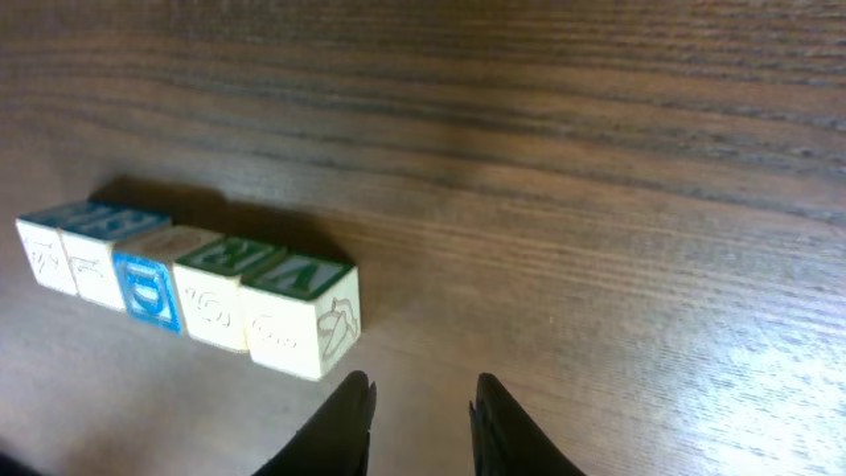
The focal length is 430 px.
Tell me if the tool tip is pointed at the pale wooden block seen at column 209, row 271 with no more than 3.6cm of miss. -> no
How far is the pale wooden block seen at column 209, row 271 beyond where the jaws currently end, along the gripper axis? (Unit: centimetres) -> 5.6
